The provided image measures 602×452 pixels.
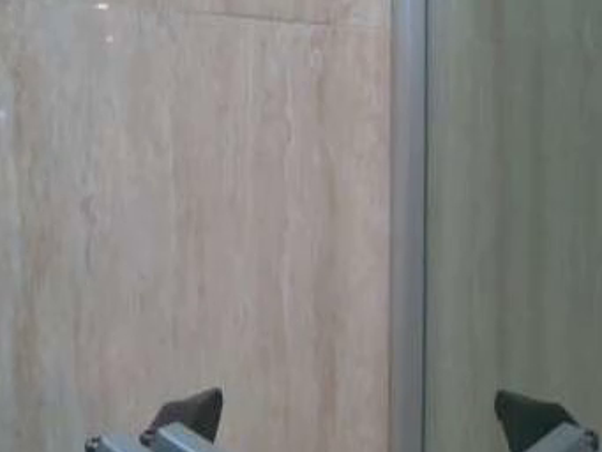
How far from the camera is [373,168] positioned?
0.686 meters

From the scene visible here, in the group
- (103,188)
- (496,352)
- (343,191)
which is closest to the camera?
(496,352)

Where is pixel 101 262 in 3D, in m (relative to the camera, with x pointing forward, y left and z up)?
(0.608, 0.209, -0.028)

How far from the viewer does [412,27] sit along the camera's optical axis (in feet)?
2.193

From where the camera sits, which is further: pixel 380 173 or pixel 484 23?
pixel 380 173

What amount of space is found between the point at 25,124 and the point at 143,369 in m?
0.223

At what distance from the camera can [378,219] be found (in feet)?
2.262

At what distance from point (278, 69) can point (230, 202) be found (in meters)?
0.125

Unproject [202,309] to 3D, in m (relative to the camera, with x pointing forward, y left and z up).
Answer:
(0.638, 0.110, -0.068)

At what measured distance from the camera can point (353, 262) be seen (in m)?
0.683

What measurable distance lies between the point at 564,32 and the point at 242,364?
0.415 meters

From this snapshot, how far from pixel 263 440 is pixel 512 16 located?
432 mm

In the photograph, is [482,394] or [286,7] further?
[286,7]

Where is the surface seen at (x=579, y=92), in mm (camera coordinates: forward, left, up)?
(443, -221, 80)

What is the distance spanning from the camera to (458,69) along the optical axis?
630 millimetres

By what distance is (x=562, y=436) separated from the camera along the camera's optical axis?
14.2 centimetres

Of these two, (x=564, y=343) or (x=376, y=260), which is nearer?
(x=564, y=343)

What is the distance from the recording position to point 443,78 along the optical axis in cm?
65.2

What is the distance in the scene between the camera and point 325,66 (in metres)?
0.666

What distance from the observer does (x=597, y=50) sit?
425mm

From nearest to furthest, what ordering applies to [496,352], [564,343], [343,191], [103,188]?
1. [564,343]
2. [496,352]
3. [103,188]
4. [343,191]

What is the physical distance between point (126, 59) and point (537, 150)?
416 millimetres

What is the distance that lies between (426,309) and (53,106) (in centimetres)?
43.8
